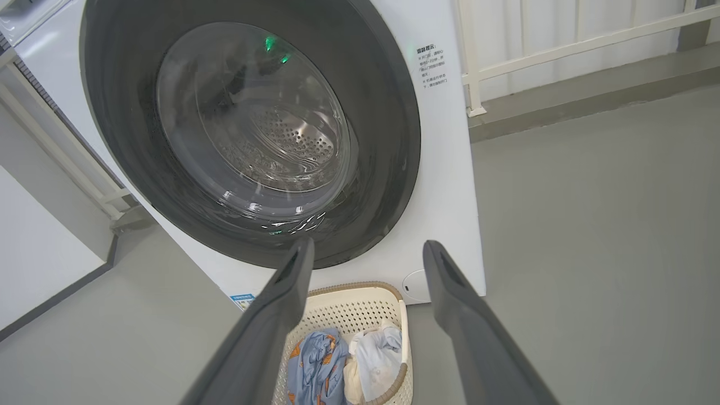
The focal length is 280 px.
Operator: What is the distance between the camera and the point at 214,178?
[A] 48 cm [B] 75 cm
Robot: [A] 48 cm
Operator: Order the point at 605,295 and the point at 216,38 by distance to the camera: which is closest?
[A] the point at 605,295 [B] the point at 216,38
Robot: [B] the point at 216,38
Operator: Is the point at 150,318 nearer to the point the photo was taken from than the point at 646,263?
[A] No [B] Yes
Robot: [A] No
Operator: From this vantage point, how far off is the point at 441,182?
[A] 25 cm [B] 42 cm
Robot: [B] 42 cm
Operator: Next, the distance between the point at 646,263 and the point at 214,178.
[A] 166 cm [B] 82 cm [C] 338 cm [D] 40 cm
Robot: [B] 82 cm
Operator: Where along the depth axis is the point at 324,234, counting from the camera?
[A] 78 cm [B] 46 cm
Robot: [B] 46 cm
